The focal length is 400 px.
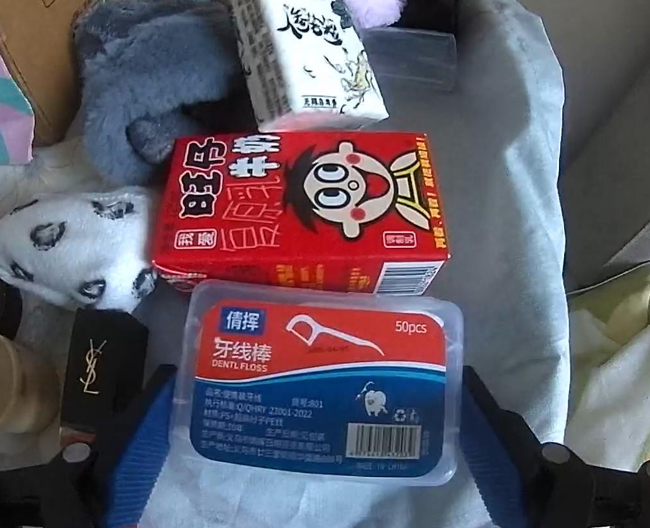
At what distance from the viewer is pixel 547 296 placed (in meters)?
0.122

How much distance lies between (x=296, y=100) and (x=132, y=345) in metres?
0.095

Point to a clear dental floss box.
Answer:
(323,387)

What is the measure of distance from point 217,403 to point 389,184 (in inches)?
3.21

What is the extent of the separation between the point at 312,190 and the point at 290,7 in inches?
2.47

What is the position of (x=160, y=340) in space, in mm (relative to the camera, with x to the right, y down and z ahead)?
(-58, 27, 131)

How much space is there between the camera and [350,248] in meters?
0.113

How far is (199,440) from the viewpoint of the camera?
0.095 metres

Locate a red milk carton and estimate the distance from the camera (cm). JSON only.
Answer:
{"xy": [299, 206], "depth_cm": 11.8}

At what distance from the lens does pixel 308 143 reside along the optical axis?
127 millimetres

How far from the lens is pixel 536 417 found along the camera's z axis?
11.2 cm

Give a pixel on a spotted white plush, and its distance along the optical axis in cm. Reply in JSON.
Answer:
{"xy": [74, 246], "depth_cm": 11.2}

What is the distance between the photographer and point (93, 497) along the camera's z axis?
0.061m

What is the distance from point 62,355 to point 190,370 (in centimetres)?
7.4

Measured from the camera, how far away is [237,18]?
11.5cm

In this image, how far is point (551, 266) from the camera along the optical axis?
125 mm

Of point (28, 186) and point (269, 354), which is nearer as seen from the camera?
point (269, 354)

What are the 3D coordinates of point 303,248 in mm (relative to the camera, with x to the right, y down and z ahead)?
(-6, -4, 113)
